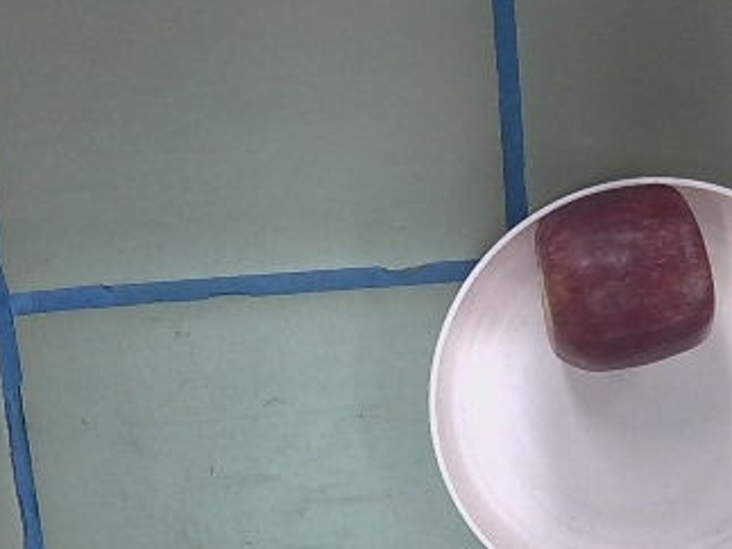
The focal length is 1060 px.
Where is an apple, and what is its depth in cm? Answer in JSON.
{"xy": [624, 259], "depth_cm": 40.3}
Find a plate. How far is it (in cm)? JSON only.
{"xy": [658, 486], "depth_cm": 49.7}
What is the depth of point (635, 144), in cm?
47.4
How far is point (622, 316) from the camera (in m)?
0.405
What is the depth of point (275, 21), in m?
0.464
